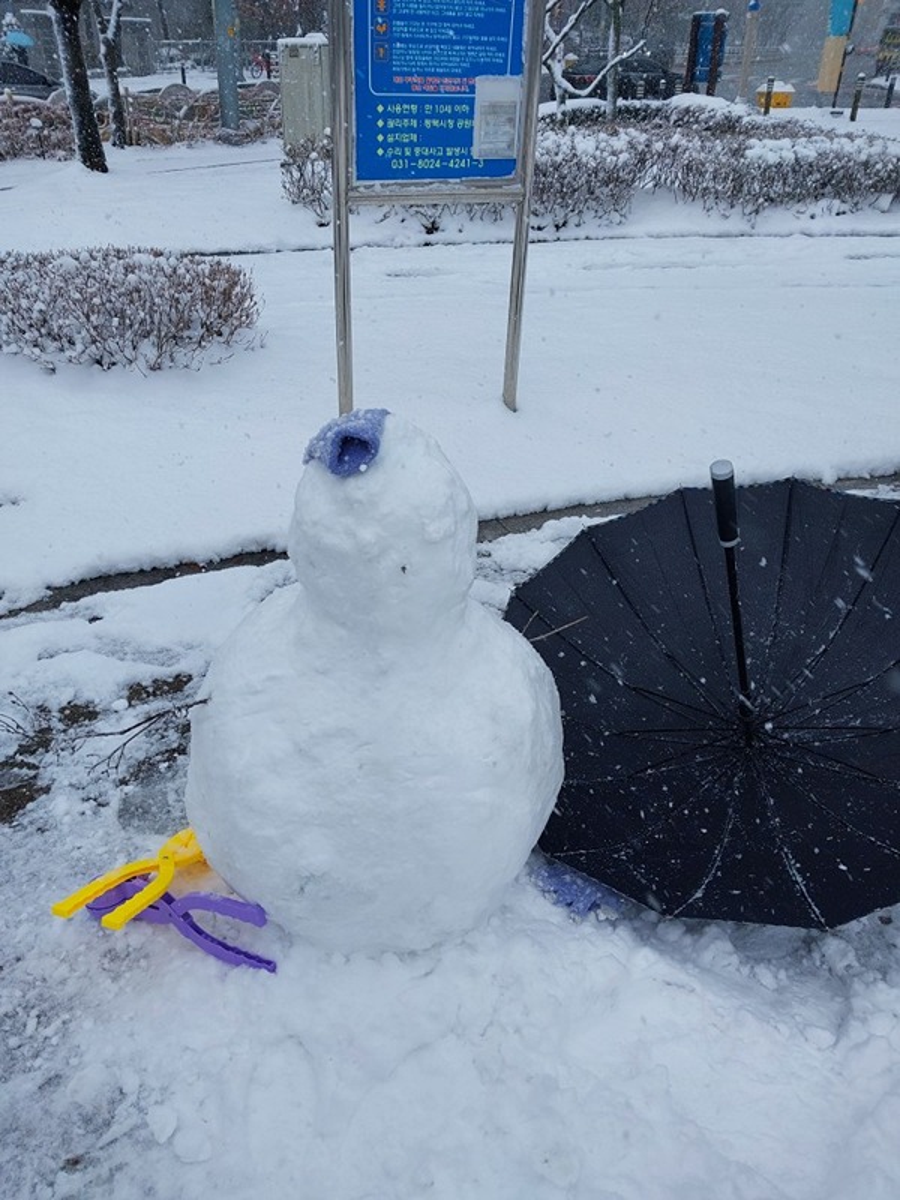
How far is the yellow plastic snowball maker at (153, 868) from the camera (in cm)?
217.8
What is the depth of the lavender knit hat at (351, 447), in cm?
162.9
